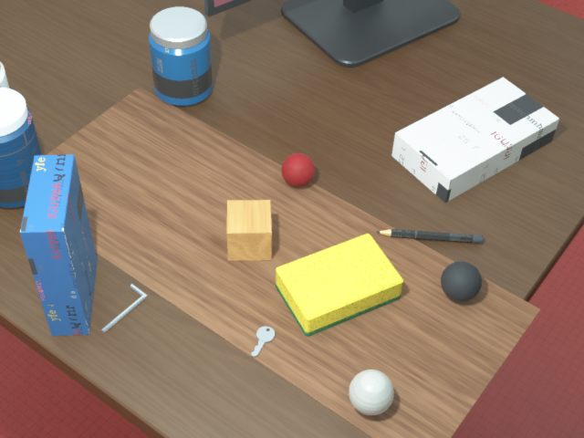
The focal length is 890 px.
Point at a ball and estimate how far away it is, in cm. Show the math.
Position in the image: (371, 392)
Edges: (349, 392), (393, 392)
Size in pixels = 393 - 349 = 44 px
Physical size ≈ 4.2 cm
Depth = focal length · physical size / size in pixels = 890 · 4.2 / 44 = 85.0 cm
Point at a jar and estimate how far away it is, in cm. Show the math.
Position in the image: (181, 56)
Edges: (176, 8), (186, 105)
Size in pixels = √((186 - 176)² + (105 - 8)²) = 98 px
Physical size ≈ 12.0 cm
Depth = focal length · physical size / size in pixels = 890 · 12.0 / 98 = 109.0 cm
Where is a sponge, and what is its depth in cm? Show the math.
Position in the image: (338, 284)
Edges: (286, 304), (389, 262)
Size in pixels = √((389 - 286)² + (304 - 262)²) = 111 px
Physical size ≈ 11.8 cm
Depth = focal length · physical size / size in pixels = 890 · 11.8 / 111 = 94.6 cm
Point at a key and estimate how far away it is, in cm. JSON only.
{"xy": [263, 338], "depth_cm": 90.8}
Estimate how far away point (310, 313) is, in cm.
89.5
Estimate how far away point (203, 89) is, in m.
1.14
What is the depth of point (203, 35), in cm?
108.2
